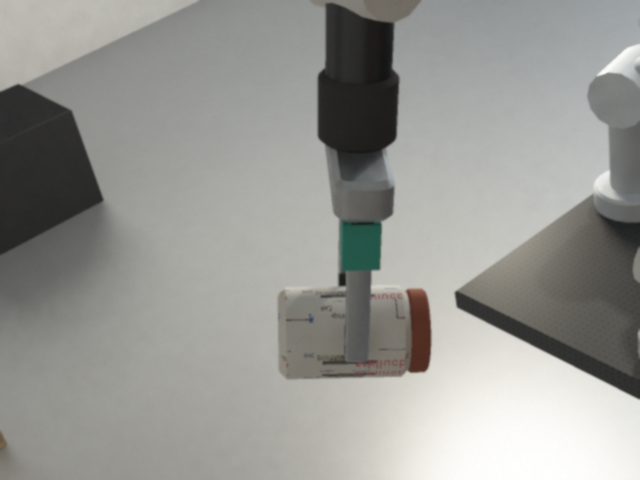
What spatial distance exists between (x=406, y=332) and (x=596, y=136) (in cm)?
241.5

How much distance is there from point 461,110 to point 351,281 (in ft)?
8.83

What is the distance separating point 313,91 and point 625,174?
2.39m

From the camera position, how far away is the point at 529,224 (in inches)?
105.31

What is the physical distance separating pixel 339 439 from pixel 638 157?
1042 mm

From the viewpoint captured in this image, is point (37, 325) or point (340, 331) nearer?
point (340, 331)

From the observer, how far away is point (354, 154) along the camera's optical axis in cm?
66.9

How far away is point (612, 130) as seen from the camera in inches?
52.30

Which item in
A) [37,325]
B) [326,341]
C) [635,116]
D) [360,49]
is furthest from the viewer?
[37,325]

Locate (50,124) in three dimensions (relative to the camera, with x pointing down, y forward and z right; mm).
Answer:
(-353, 3038, -823)

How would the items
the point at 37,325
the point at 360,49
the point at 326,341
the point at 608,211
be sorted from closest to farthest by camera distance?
the point at 360,49 → the point at 326,341 → the point at 608,211 → the point at 37,325

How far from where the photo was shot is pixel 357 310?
70.4 centimetres

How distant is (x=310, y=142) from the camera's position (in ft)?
10.88

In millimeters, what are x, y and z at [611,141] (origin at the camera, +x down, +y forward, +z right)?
(-133, 1340, 393)

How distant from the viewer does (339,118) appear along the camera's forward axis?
0.66 metres

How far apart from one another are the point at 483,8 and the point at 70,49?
5.908ft

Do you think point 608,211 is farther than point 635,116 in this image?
Yes

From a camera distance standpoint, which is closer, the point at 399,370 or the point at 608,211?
the point at 399,370

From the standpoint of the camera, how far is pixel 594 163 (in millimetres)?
2871

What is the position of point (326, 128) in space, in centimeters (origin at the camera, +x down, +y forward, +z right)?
(-7.5, 67.0, 0.4)

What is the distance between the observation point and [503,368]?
7.292 ft

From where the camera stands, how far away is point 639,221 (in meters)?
1.36

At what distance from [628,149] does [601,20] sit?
255.3 cm
